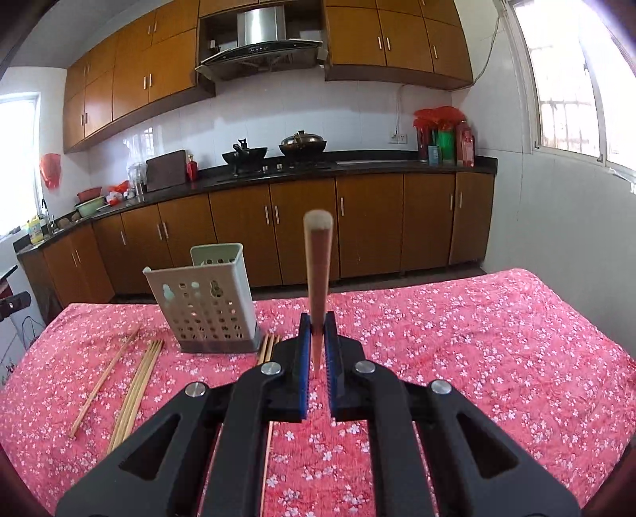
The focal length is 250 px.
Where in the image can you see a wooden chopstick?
(317, 271)

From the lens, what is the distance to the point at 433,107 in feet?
5.43

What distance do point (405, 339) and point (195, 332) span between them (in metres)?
0.30

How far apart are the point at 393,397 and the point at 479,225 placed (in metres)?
1.87

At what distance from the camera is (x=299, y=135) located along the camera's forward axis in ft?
4.67

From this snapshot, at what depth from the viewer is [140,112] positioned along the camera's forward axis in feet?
4.22

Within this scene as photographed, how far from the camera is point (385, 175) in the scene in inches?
53.09

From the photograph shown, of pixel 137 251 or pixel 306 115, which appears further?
pixel 306 115

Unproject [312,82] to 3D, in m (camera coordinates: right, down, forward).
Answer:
(-0.045, -1.374, 1.565)

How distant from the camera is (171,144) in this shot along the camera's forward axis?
166.8 cm

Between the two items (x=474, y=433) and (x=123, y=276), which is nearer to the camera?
(x=474, y=433)

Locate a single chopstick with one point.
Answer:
[99, 384]

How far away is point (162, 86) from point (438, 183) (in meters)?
2.02

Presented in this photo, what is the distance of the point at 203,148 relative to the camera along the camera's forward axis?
1.72 meters

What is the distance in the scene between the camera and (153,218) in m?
1.35

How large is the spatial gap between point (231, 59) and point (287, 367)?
1744 mm

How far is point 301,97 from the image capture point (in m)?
1.61

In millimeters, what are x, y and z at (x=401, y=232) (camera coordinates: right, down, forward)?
(536, -165, 1505)
